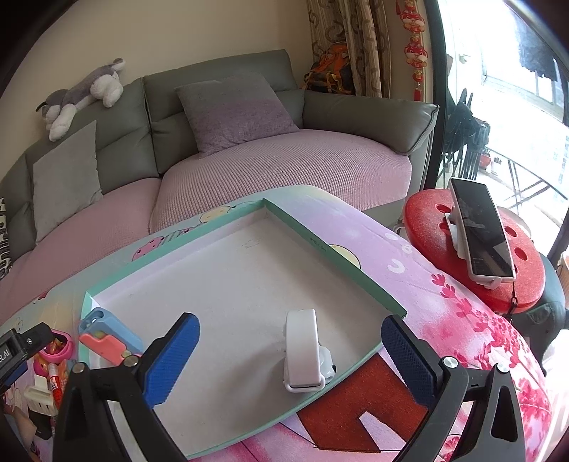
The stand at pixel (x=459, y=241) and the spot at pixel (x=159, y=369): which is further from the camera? The stand at pixel (x=459, y=241) is the farther one.
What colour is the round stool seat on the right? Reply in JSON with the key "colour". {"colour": "red"}
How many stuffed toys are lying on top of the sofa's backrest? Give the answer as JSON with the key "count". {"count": 1}
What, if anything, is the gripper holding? The gripper isn't holding anything.
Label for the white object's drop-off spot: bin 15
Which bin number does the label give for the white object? The label gives bin 15 for the white object.
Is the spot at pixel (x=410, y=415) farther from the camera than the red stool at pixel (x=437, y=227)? No
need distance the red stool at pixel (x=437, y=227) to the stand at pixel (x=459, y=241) It comes to 6.8 cm.
